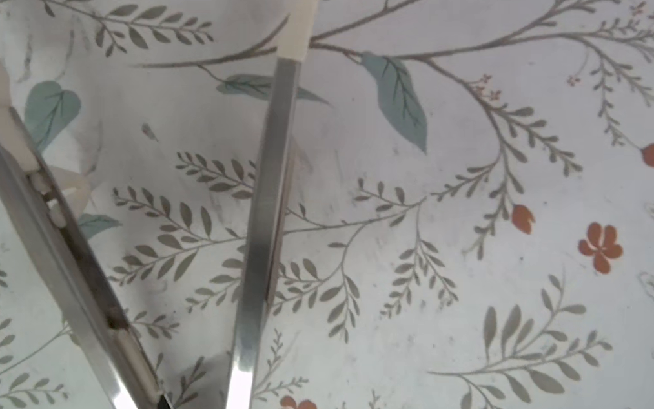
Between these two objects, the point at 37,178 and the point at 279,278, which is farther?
the point at 279,278

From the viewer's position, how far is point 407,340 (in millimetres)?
164

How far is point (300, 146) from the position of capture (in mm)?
160

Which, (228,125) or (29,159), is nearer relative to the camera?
(29,159)

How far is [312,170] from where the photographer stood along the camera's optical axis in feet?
0.525

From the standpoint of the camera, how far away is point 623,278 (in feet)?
0.586

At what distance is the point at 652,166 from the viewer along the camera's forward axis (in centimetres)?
18.2

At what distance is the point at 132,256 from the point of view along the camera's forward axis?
0.148 meters

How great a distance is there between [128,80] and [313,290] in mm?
99

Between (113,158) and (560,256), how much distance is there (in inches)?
6.65

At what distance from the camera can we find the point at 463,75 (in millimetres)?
171

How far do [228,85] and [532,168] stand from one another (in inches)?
4.62

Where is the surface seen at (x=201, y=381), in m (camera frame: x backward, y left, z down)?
(-0.150, 0.046, 0.059)

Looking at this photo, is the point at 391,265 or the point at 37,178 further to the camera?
the point at 391,265

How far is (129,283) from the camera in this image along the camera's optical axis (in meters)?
0.147

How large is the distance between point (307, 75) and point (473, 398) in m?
0.127

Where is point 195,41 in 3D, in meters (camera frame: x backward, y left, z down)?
(-0.154, 0.049, -0.056)

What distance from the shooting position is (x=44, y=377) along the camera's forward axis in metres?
0.141

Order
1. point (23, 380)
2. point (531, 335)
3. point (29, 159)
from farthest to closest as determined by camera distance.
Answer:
point (531, 335) → point (23, 380) → point (29, 159)

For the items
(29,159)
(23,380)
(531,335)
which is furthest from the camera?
(531,335)

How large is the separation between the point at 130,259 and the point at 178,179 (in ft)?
0.105

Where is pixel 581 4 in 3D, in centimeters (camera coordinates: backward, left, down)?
(-18.0, -9.5, -7.1)

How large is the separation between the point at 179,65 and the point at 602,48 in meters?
0.160
